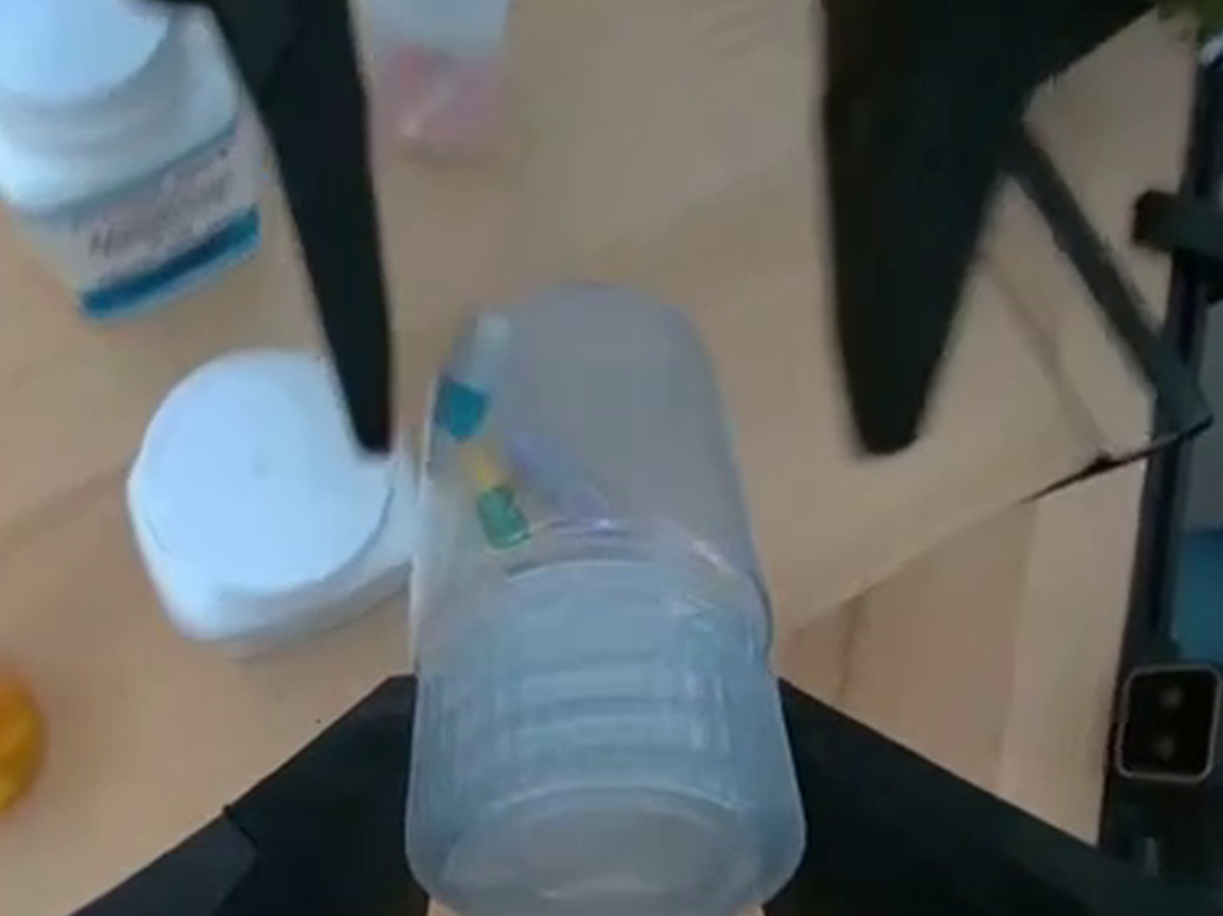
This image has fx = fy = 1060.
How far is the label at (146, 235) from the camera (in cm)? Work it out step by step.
Actual size ≈ 4.4 cm
Edge pixels: (62, 273), (253, 188)
Apparent size = √((253 - 62)² + (273 - 188)²) = 209 px
Depth = focal length · actual size / apparent size = 1060 · 4.4 / 209 = 22.3 cm
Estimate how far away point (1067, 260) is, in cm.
25.4
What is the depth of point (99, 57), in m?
0.176
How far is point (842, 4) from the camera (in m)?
0.141
